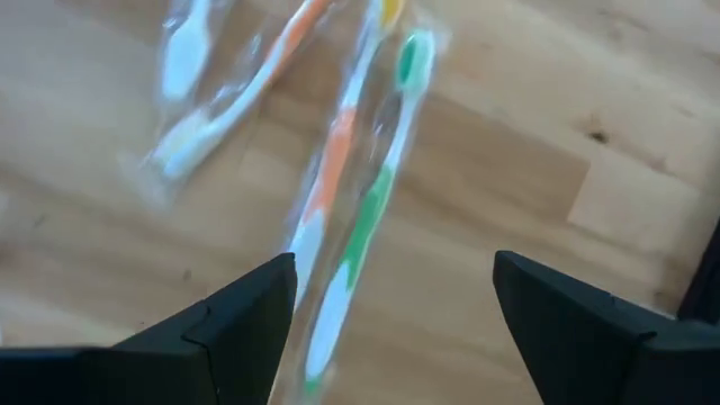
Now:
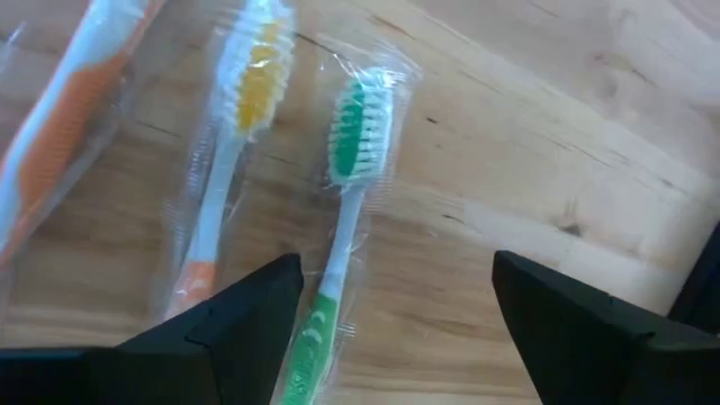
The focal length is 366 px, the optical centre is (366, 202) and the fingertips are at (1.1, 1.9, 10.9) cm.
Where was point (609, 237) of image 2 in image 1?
[634, 150]
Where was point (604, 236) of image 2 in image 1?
[630, 148]
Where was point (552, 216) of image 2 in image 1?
[580, 124]
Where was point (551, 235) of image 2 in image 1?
[580, 140]
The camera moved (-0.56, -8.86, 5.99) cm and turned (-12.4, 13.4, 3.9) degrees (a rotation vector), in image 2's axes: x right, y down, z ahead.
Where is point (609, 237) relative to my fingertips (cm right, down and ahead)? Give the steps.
Same point in image 1: (634, 150)
Lens distortion: small
Corrected for the turn = (634, 150) rotated by (12.4, -13.4, -3.9) degrees = (524, 63)
Disparity in y = 63 - 237 = -174 px
Pixels from centre = 63 - 202 = -139 px
Depth = (focal length × move down - pixels from centre × move ahead) / disparity = (366 × (-8.86) - (-139) × 5.99) / (-174) = (-3242.76 - (-832.61)) / (-174) = -2410.15 / (-174) = 13.9 cm
Right of the camera = (x - centre x) × depth / focal length = (609 - 366) × 13.9 / 366 = 9.2 cm
Down from the camera = (y - centre y) × depth / focal length = (237 - 202) × 13.9 / 366 = 1.3 cm
From the fingertips = (right, down, depth) - fingertips = (9.2, 1.3, 13.9) - (1.1, 1.9, 10.9) = (8.1, -0.6, 3.0) cm
Between the fingers? no
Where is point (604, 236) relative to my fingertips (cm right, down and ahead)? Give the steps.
Same point in image 1: (630, 148)
Lens distortion: small
Corrected for the turn = (630, 148) rotated by (12.4, -13.4, -3.9) degrees = (521, 61)
Disparity in y = 61 - 236 = -175 px
Pixels from centre = 61 - 202 = -141 px
Depth = (focal length × move down - pixels from centre × move ahead) / disparity = (366 × (-8.86) - (-141) × 5.99) / (-175) = (-3242.76 - (-844.59)) / (-175) = -2398.17 / (-175) = 13.7 cm
Right of the camera = (x - centre x) × depth / focal length = (604 - 366) × 13.7 / 366 = 8.9 cm
Down from the camera = (y - centre y) × depth / focal length = (236 - 202) × 13.7 / 366 = 1.3 cm
From the fingertips = (right, down, depth) - fingertips = (8.9, 1.3, 13.7) - (1.1, 1.9, 10.9) = (7.8, -0.6, 2.8) cm
Between the fingers? no
